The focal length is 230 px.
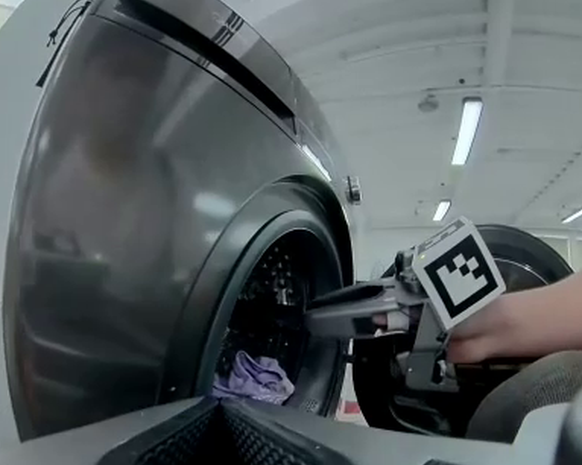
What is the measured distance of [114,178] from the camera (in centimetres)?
8.4

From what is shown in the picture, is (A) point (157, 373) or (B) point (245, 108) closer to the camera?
(A) point (157, 373)

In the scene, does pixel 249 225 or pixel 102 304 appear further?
pixel 249 225

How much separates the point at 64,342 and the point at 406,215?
20.422 feet

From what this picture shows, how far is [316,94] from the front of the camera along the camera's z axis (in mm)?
2548

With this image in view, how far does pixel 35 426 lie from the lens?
0.098 feet

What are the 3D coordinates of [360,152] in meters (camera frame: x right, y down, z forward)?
(1.057, -1.193, 3.575)

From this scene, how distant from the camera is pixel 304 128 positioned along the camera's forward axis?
0.272m

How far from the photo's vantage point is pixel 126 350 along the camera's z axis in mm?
75

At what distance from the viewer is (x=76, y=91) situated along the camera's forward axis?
0.230 feet

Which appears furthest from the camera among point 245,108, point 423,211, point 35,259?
point 423,211

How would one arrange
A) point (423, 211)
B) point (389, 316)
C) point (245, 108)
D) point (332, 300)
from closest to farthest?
point (245, 108) → point (389, 316) → point (332, 300) → point (423, 211)

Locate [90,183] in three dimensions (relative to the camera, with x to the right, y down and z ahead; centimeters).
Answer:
(-8.0, -2.6, 7.4)

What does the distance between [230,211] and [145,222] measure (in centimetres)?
6.1

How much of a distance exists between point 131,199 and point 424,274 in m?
0.217

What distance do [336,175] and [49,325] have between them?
15.73 inches

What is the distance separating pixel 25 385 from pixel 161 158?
0.398ft

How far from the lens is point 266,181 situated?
189 mm

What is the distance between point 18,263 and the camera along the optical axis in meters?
0.044

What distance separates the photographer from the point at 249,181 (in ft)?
0.557

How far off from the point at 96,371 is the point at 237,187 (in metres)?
0.138

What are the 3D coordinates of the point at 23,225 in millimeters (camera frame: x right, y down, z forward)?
(-92, -9, 48)
